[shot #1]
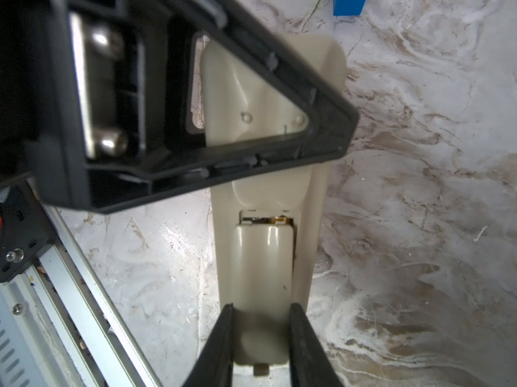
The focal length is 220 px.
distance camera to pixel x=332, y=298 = 20 centimetres
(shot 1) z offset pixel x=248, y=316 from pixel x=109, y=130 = 3 centimetres
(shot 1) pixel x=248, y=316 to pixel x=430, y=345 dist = 20 centimetres
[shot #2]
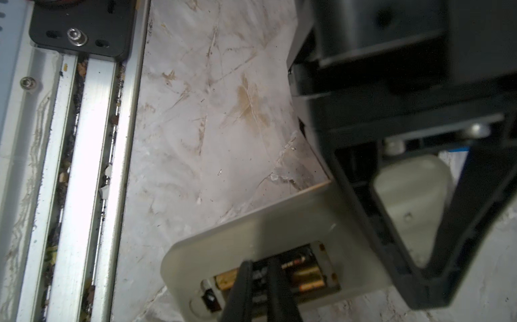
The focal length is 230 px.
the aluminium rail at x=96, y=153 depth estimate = 20 centimetres
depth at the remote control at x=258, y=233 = 10 centimetres
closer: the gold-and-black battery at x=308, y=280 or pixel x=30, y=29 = the gold-and-black battery at x=308, y=280
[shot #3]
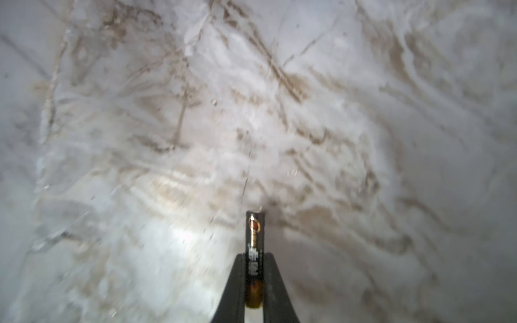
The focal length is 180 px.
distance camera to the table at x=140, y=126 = 12 centimetres
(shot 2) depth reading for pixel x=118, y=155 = 20 centimetres
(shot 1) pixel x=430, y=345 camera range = 19 centimetres
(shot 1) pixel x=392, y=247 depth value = 20 centimetres
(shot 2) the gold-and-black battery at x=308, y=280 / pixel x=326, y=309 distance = 18 centimetres
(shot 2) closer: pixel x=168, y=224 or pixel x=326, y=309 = pixel x=168, y=224
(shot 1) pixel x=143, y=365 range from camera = 21 centimetres
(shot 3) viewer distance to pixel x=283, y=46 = 11 centimetres
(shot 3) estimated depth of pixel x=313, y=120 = 11 centimetres
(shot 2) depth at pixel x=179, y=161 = 21 centimetres
